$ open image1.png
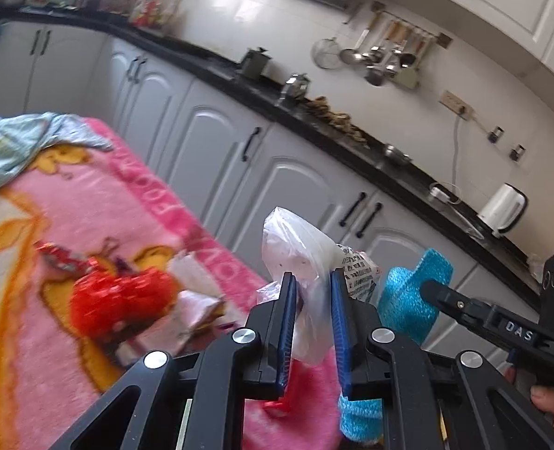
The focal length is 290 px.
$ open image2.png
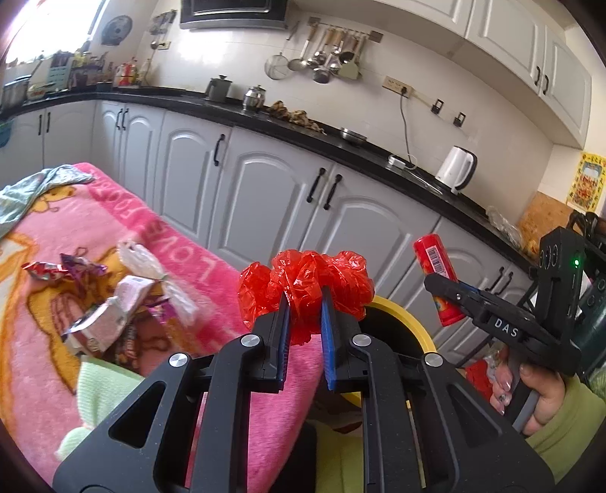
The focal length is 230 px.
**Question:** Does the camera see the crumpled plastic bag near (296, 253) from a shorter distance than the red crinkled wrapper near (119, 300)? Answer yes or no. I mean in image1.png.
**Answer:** Yes.

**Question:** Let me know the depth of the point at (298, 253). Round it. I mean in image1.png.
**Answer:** 13 cm from the camera.

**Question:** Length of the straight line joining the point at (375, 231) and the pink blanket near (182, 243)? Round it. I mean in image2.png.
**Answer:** ~61 cm

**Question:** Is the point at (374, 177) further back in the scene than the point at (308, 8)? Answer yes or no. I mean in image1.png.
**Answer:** No.

